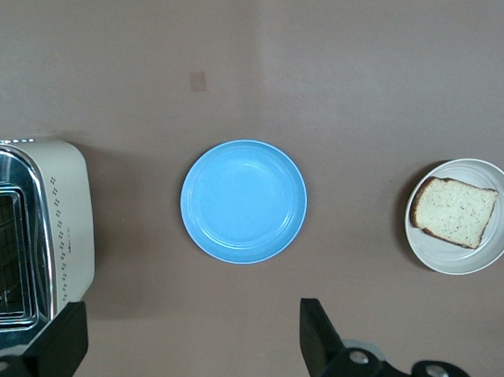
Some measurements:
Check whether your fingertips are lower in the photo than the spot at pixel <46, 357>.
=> No.
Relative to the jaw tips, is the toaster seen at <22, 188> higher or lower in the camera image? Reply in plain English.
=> In the camera image, the toaster seen at <22, 188> appears higher than the jaw tips.
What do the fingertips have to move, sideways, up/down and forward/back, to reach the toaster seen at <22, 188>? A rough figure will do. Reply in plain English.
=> 20 cm to the left, 2 cm up and 22 cm forward, gripper frame.
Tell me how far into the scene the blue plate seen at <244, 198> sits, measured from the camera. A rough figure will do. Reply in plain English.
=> Approximately 58 cm.
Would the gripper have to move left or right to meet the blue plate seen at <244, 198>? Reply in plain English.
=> From what I can see, right.
